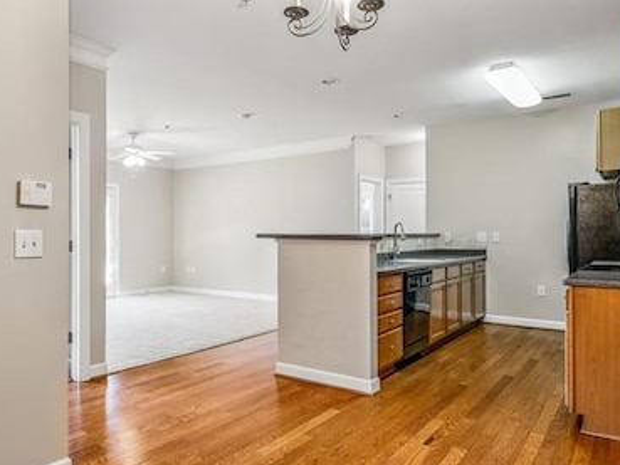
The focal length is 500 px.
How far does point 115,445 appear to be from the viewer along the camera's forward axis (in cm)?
246

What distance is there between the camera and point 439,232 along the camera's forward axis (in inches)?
253

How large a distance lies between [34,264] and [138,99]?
3475 millimetres

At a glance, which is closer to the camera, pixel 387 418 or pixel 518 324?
pixel 387 418

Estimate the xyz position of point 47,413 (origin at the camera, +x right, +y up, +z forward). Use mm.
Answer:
(-1136, -785, 2042)

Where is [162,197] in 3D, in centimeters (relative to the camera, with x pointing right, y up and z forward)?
(-282, 67, 919)

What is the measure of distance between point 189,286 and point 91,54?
616 centimetres

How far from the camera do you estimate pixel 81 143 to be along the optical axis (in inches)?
140

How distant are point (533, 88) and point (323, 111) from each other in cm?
213

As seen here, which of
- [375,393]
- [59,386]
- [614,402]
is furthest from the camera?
[375,393]

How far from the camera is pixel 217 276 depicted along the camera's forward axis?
28.9 feet

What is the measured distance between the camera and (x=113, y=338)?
16.6 ft

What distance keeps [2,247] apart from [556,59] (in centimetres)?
418

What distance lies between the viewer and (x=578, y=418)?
307 centimetres

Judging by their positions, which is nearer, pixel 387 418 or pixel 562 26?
pixel 387 418

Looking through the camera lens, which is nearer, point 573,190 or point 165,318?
point 573,190

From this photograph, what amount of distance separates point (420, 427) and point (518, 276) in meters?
3.61

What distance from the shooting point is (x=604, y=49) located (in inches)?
158

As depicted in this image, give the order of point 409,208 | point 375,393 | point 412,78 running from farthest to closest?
1. point 409,208
2. point 412,78
3. point 375,393

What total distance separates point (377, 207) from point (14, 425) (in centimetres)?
670

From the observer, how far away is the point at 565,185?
5.72 meters

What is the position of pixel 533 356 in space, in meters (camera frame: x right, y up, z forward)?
(1.90, -1.08, 4.54)

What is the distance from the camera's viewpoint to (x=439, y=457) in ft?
8.17
